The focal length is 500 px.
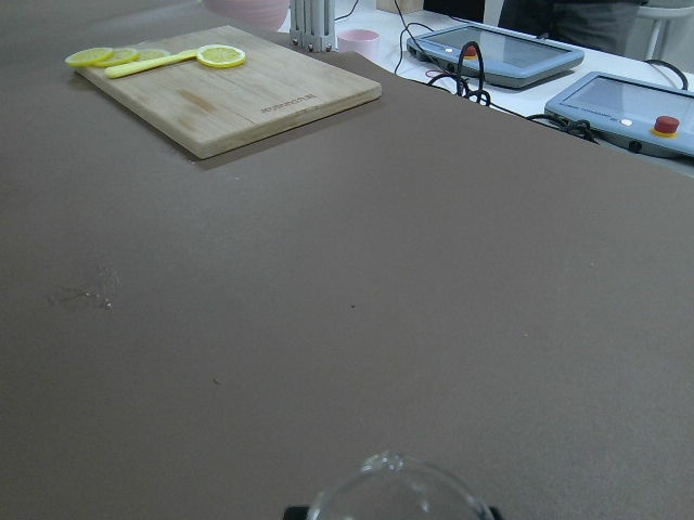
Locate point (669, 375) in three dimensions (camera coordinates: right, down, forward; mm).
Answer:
(180, 66, 280)

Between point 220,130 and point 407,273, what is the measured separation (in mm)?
247

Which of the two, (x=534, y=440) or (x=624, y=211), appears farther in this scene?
(x=624, y=211)

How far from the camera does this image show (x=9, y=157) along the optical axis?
0.464 m

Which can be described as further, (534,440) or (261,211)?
(261,211)

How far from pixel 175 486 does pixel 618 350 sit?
0.251m

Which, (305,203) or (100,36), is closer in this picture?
(305,203)

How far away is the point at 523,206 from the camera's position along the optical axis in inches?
16.26

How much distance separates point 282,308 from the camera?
31.6 centimetres

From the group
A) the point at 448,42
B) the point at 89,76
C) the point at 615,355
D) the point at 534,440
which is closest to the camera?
the point at 534,440

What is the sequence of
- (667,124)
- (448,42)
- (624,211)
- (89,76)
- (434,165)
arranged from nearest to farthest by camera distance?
(624,211), (434,165), (89,76), (667,124), (448,42)

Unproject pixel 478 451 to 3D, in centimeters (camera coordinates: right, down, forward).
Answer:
(6.3, 9.3, 24.2)

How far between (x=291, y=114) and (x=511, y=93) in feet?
1.756

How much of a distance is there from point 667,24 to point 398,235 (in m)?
1.863

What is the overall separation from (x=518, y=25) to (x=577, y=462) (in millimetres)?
1492

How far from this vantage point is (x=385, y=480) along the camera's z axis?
0.212m

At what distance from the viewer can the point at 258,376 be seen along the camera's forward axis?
27.5 cm

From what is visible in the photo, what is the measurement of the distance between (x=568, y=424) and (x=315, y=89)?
1.440 ft

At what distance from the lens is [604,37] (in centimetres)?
132.8

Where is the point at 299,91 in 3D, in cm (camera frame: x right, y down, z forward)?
(-5.4, -18.6, 55.9)

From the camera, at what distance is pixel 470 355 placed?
0.288m

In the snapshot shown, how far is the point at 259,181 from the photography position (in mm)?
437

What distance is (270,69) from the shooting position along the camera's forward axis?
0.611 meters
